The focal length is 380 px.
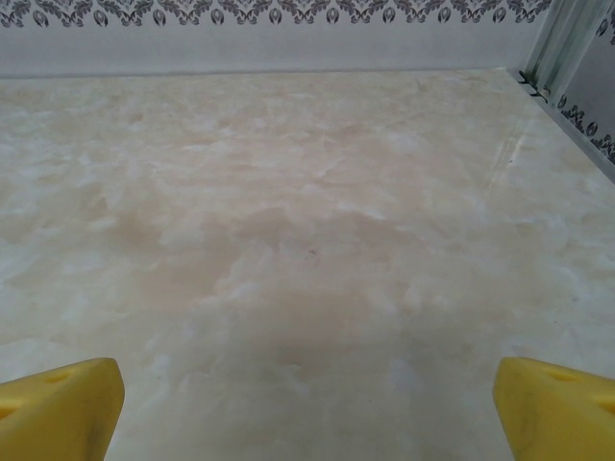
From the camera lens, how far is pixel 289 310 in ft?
0.66

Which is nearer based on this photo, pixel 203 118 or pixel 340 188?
pixel 340 188

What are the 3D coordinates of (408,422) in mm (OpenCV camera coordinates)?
(44, 81, 163)

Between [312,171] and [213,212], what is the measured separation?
80mm

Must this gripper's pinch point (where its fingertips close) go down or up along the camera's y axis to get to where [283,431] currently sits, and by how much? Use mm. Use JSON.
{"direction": "down", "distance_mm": 49}

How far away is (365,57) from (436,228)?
0.27 meters

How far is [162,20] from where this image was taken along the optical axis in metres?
0.39

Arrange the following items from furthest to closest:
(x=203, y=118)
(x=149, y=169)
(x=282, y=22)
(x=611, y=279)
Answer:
(x=282, y=22) > (x=203, y=118) > (x=149, y=169) > (x=611, y=279)

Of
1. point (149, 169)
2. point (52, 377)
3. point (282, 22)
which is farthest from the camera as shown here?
point (282, 22)

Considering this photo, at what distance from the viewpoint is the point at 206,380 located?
0.572 ft

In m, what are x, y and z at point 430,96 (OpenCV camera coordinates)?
(0.119, -0.134, 0.364)

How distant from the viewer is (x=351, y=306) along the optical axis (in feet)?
0.66

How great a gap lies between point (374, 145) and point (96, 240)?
0.697 feet

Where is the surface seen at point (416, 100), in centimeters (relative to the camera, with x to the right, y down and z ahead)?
(10.3, -12.7, 35.7)

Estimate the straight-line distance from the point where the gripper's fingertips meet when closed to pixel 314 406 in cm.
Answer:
8.5

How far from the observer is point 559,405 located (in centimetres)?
7.1

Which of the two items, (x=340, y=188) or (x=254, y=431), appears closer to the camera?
(x=254, y=431)

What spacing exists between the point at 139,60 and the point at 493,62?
15.85 inches

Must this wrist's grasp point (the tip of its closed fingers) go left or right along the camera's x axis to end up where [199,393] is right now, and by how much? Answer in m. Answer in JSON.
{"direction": "left", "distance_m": 0.050}

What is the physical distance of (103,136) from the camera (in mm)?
310

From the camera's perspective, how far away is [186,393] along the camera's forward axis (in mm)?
171

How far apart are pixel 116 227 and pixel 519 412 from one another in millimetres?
235

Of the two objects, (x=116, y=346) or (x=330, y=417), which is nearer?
(x=330, y=417)

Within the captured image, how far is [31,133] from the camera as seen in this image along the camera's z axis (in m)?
0.31

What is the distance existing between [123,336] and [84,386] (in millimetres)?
121

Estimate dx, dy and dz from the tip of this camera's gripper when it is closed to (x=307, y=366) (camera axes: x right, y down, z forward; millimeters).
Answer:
(-1, 28, 87)

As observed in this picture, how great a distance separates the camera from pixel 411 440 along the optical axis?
158 millimetres
